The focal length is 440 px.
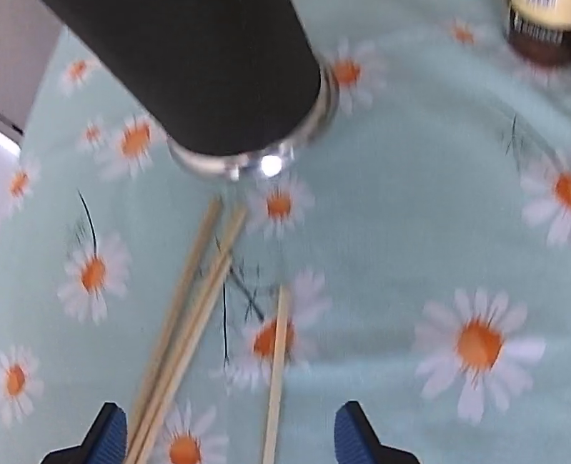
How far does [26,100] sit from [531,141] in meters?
1.605

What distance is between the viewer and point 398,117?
0.251 metres

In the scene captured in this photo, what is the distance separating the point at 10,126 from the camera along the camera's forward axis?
1439 mm

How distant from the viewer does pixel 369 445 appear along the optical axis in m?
0.091

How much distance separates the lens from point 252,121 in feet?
0.776

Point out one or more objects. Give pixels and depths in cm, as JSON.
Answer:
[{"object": "single chopstick", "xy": [266, 458], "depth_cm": 18.9}, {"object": "black utensil holder", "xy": [188, 22], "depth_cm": 17.2}, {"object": "daisy-print tablecloth", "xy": [410, 229], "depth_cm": 21.9}]

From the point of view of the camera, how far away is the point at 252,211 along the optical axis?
0.252 metres

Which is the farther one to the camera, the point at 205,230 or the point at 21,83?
the point at 21,83

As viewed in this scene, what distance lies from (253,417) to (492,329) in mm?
123

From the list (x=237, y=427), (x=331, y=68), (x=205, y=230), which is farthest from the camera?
(x=331, y=68)

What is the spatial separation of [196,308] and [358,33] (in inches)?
8.64

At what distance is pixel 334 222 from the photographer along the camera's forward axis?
0.767 ft

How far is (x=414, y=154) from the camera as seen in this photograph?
0.237m

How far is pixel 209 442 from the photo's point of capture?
201mm

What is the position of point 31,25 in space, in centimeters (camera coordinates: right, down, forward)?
(-73.4, -67.3, 107.7)

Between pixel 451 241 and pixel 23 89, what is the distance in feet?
5.103

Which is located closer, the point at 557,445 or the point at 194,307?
the point at 557,445

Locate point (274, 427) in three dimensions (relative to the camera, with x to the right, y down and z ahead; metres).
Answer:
(-0.004, 0.093, 0.195)
